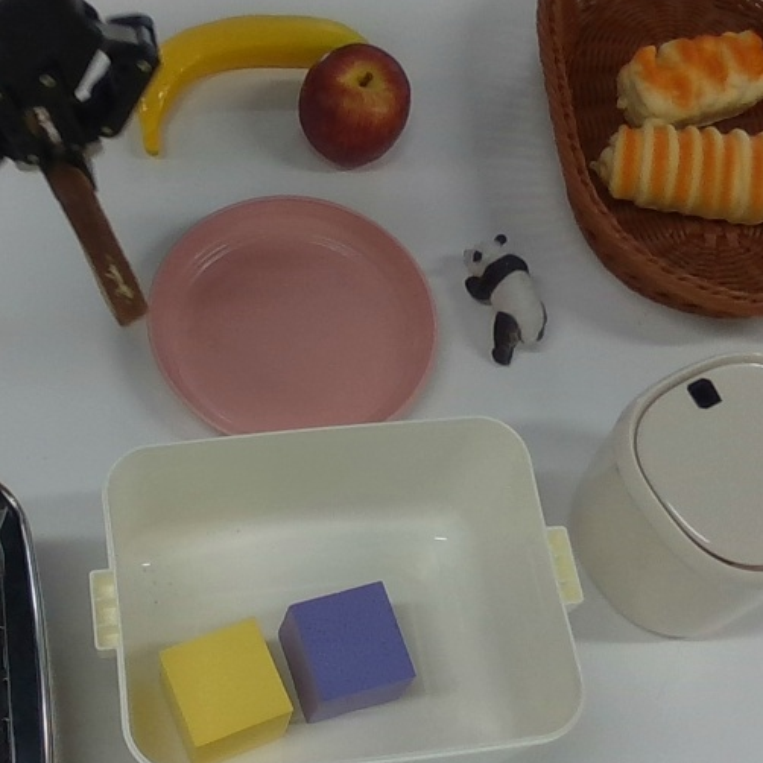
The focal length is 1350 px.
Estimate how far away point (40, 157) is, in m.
0.679
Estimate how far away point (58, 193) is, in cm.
71.1
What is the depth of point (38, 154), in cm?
67.8
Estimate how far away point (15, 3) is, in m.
0.554
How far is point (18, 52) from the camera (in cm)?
57.5
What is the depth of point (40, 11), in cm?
56.7
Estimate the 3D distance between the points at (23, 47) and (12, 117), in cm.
7.1
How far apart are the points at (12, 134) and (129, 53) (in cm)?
7.0
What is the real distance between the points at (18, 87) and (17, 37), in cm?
6.4
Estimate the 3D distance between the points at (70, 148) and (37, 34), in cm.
10.7
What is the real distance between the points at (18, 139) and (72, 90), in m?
0.038
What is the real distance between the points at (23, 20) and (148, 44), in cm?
8.4
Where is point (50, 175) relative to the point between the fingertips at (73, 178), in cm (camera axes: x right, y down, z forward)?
-1.0, 0.3, -2.4
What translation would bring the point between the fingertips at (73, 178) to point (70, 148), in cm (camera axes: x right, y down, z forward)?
0.2, -0.7, -4.4
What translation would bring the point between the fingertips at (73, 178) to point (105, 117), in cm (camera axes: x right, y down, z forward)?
2.0, -1.9, -6.0
